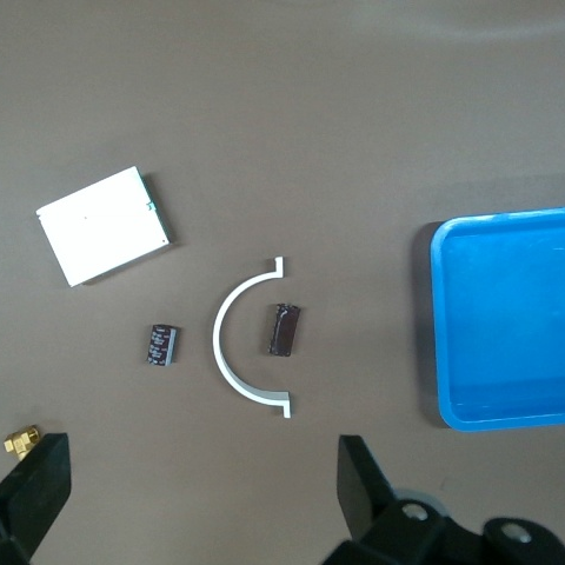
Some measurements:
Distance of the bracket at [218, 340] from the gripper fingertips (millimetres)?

394 mm

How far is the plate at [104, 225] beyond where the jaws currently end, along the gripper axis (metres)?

0.380 m

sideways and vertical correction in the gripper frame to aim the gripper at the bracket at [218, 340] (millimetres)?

left by 7 mm / down by 37 mm

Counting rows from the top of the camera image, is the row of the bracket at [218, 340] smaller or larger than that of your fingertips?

smaller

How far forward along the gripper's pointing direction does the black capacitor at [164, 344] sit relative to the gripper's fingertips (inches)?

15.4 in

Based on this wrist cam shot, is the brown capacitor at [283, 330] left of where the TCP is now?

nope

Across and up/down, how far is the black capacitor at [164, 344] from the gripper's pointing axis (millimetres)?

left by 73 mm / down by 41 mm

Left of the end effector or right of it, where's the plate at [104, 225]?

left

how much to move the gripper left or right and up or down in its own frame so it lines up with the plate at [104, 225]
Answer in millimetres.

left by 140 mm / up by 102 mm

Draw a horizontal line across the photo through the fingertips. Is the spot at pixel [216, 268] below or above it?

above

